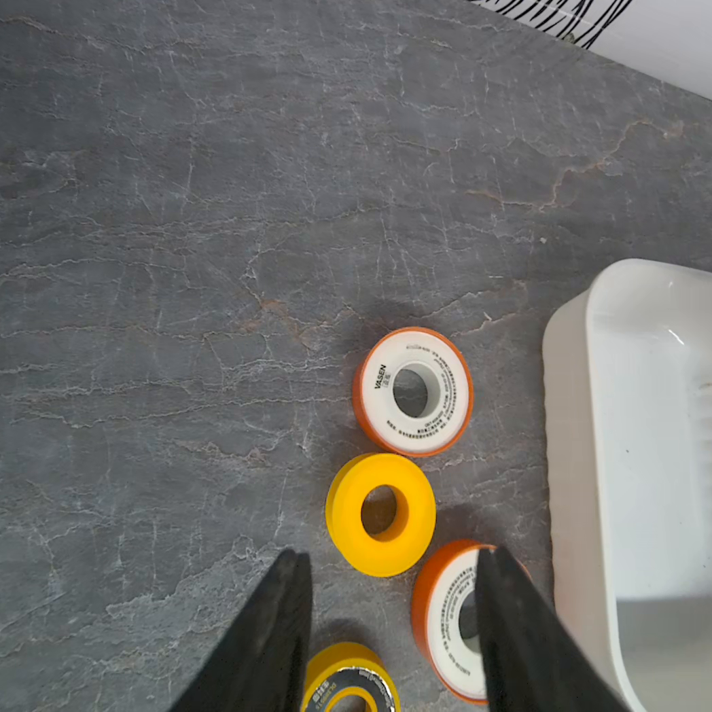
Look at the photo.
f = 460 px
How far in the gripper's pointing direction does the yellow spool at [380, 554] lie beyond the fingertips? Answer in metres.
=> 0.097 m
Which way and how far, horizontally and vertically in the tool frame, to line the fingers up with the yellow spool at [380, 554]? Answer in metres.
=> left 0.006 m, then down 0.128 m
